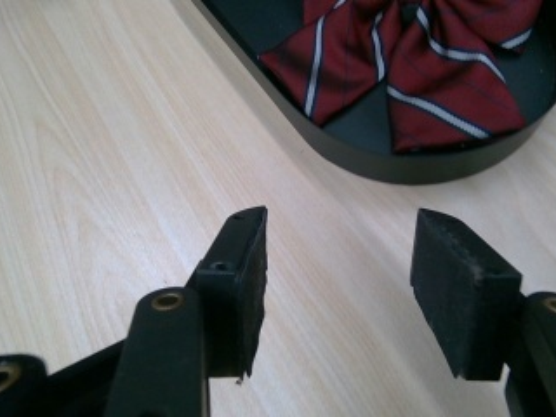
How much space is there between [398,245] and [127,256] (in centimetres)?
14.2

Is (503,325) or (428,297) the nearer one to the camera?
(503,325)

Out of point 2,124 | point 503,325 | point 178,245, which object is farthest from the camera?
point 2,124

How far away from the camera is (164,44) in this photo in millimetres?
260

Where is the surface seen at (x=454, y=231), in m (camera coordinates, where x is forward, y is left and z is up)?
(0.082, -0.040, -0.005)

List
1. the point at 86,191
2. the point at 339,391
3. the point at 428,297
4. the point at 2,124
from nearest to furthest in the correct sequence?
the point at 428,297, the point at 339,391, the point at 86,191, the point at 2,124

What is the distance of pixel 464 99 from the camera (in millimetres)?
182

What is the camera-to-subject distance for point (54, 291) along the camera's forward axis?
0.21m

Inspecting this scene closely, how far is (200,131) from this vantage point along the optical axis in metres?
0.23

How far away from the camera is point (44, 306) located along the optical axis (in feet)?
0.68

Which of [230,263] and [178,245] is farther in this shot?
[178,245]

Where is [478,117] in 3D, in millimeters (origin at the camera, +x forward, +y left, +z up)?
(177, -98, 44)

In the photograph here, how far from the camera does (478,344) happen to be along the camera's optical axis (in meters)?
0.07

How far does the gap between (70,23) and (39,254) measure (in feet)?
0.58

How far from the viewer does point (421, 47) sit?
203 millimetres

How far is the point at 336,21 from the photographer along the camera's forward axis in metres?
0.21

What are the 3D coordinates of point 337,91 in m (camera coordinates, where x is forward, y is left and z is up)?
(0.209, -0.034, 0.065)

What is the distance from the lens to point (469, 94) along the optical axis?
0.597 feet

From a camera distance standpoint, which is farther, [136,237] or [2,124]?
[2,124]

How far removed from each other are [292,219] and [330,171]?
0.110 ft

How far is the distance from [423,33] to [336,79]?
0.05 m

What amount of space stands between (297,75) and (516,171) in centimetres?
12.6

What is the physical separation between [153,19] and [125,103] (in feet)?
0.23
